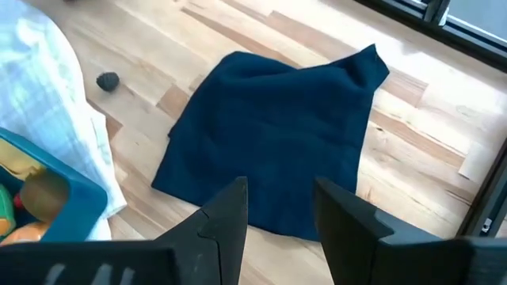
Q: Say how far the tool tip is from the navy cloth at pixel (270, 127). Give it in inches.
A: 7.9
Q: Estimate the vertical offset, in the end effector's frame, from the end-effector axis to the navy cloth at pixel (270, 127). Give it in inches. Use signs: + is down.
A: 1.3
